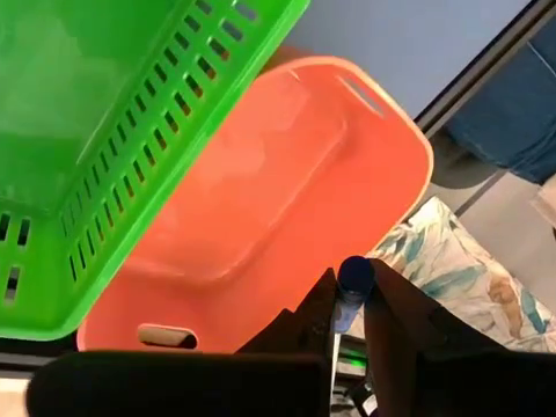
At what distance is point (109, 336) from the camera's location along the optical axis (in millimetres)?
164

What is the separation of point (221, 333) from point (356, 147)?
0.403 ft

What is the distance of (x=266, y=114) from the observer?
17.9cm

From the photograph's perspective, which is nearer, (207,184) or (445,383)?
(445,383)

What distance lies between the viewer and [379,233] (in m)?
0.18

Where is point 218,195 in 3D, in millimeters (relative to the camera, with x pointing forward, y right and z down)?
(196, -31, -7)

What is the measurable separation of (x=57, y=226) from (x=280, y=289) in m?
0.11

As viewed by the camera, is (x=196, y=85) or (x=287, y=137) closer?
(x=196, y=85)

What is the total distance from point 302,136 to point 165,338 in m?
0.12

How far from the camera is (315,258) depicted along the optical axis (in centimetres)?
19.7

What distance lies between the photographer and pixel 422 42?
0.19m

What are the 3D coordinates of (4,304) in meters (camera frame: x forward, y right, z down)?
(0.131, -0.093, 0.032)

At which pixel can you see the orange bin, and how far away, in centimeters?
[273,197], 21.0 centimeters

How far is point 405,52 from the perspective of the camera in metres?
0.19

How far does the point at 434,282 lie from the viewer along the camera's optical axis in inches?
68.50

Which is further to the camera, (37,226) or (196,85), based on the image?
(37,226)

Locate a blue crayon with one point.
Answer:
[353,278]

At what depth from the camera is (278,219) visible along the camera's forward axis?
21.9 cm

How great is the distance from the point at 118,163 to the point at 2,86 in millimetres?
45
